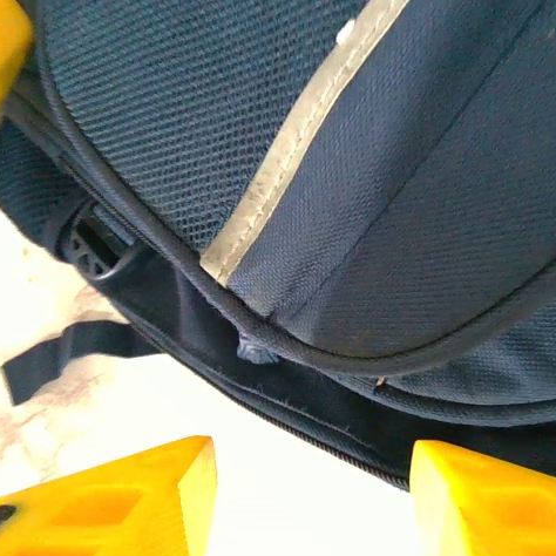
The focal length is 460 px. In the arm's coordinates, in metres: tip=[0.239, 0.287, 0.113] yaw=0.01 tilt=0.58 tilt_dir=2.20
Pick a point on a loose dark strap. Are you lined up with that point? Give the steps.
Loose dark strap: at (55, 358)
Going straight down, the gripper lands at: (403, 382)
Offset right in the picture ≈ -0.182 m
Offset up in the picture ≈ 0.002 m
Picture right, in the arm's axes = (cos(yaw), sin(yaw)) = (cos(0.01), sin(0.01)) = (1.000, 0.010)
Picture up, in the arm's axes = (-sin(yaw), cos(yaw)) = (-0.010, 1.000)
Move = offset right · picture right + offset up · picture up = -0.182 · (1.000, 0.010) + 0.002 · (-0.010, 1.000) = (-0.182, 0.000) m
New position = tip + move = (0.239, 0.287) + (-0.182, 0.000) = (0.057, 0.287) m
Length of the move = √((-0.182)² + 0.000²) = 0.182 m
Lined up (within 0.02 m)? 0.182 ≥ 0.02, so no
